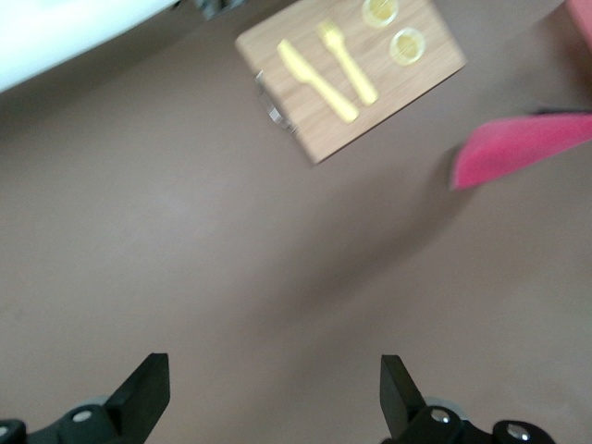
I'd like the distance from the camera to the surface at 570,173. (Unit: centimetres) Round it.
69 cm

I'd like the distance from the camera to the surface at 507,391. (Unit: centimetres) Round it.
67 cm

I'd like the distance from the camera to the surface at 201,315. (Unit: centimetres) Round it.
57 cm

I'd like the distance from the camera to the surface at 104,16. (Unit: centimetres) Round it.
49 cm

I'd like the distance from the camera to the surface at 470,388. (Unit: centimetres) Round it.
65 cm

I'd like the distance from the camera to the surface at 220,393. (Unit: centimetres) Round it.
58 cm

